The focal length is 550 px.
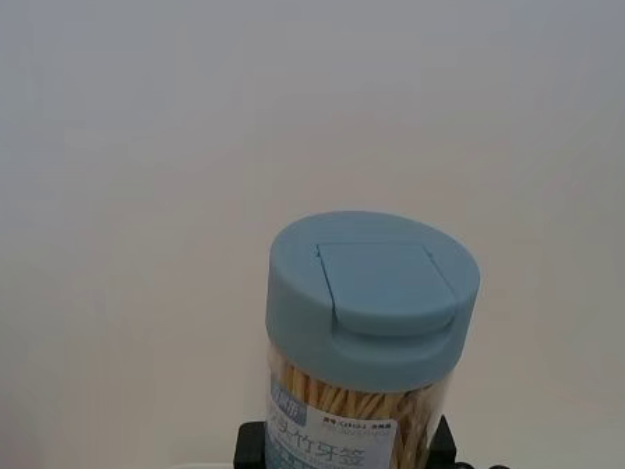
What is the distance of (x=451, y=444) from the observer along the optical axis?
142 mm

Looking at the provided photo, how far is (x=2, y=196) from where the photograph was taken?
0.316m

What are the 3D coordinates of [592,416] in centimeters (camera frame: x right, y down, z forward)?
(19.6, 12.7, 36.9)

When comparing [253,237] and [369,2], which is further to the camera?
[253,237]

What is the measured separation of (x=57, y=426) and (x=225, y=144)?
0.242m

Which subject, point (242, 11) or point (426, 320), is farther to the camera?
point (242, 11)

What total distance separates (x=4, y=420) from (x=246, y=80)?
29.5 centimetres

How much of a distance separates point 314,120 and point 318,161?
0.022 m

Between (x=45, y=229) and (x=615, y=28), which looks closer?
(x=615, y=28)

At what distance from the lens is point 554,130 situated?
29.1 centimetres

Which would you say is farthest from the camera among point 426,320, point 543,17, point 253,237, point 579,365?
point 579,365

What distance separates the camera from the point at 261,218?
31.7cm

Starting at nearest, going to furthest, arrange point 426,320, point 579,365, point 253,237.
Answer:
point 426,320
point 253,237
point 579,365

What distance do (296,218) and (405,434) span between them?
0.678 feet

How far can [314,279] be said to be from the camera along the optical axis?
0.109m

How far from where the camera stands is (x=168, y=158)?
0.304m

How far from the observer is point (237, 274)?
0.332 m

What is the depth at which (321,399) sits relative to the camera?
11.3 cm

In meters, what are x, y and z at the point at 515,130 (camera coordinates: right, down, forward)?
(0.108, -0.055, 0.292)

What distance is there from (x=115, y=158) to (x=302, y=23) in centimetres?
12.4

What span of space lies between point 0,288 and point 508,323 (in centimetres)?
31.6

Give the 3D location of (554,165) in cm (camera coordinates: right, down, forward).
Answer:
(13.2, -3.8, 29.8)

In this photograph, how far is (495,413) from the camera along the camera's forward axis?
37.1 cm
